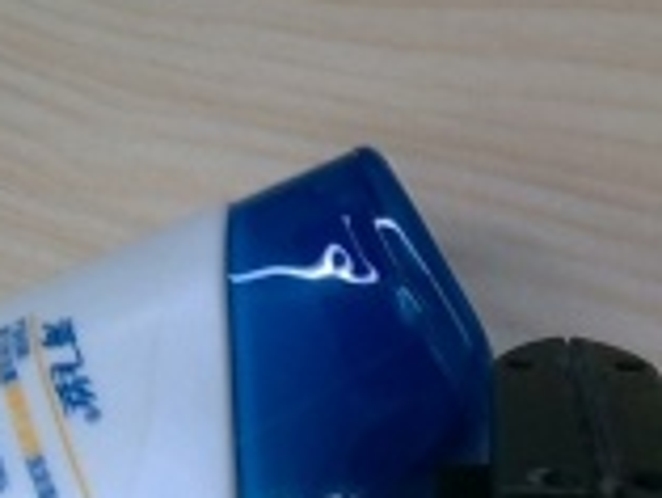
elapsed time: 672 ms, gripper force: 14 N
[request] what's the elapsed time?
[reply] 672 ms
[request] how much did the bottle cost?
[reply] can't tell from the photo
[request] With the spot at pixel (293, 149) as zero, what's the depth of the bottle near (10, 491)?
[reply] -62 mm
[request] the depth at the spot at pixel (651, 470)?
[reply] 73 mm
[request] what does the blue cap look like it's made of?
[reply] shiny plastic
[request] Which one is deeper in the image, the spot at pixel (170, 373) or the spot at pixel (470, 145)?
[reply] The spot at pixel (470, 145)
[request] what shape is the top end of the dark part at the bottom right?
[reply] rounded
